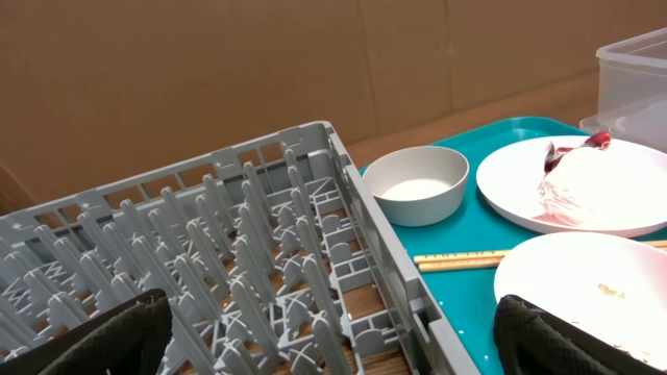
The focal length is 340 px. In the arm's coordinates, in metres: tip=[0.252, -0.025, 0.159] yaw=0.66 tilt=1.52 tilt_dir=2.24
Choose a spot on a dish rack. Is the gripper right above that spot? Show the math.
Dish rack: at (204, 253)
Going straight down, the gripper lands: below the image
Gap right in the image ≈ -0.162 m
Gap up in the image ≈ 0.199 m
Image right, in the arm's axes = (cos(yaw), sin(yaw)) = (cos(0.66), sin(0.66)) = (0.790, 0.613)
Image up, in the arm's axes = (-sin(yaw), cos(yaw)) = (-0.613, 0.790)
Move = gap right × image right + gap up × image up = -0.162 × (0.790, 0.613) + 0.199 × (-0.613, 0.790) = (-0.250, 0.058) m
Target = tip + move = (0.252, -0.025) + (-0.250, 0.058) = (0.002, 0.033) m
Distance to move = √((-0.250)² + 0.058²) = 0.257 m
Lined up (within 0.02 m)? 0.257 ≥ 0.02, so no
